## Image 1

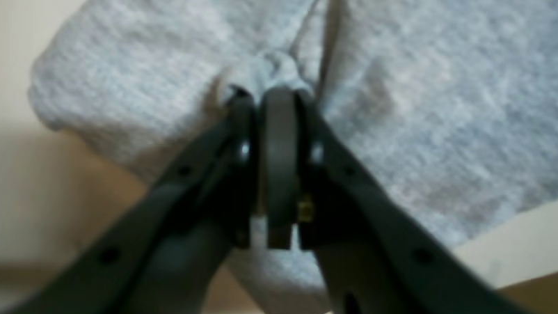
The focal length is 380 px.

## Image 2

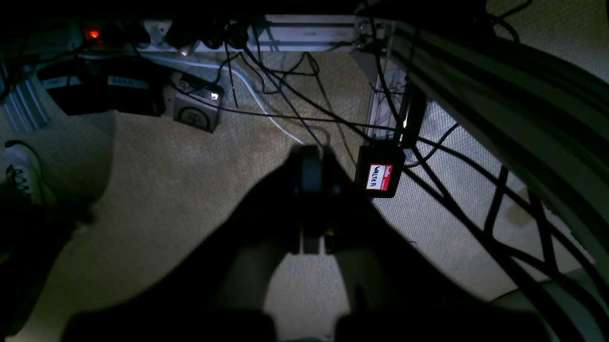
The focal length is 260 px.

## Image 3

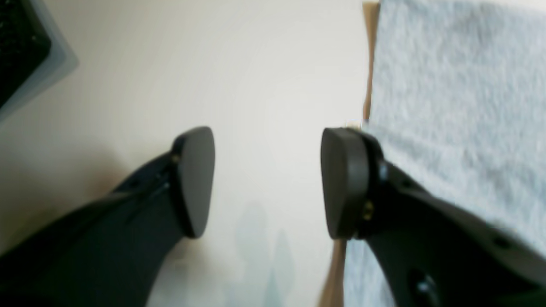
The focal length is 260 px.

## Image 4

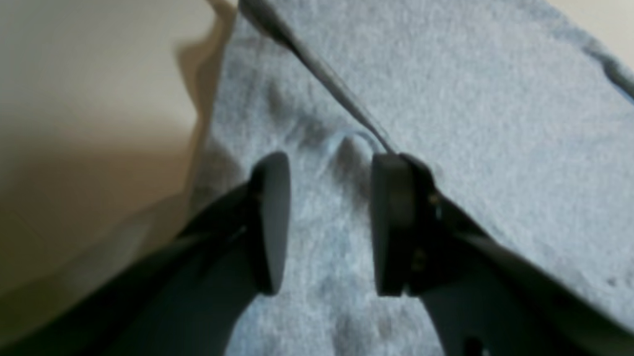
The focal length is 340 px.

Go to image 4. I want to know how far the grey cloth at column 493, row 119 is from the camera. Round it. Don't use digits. Twenty-three centimetres
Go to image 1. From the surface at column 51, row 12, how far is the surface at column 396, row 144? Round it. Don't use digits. Thirteen centimetres
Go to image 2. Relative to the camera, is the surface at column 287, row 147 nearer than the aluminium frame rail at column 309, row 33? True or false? False
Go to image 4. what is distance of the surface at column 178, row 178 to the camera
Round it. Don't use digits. Fifteen centimetres
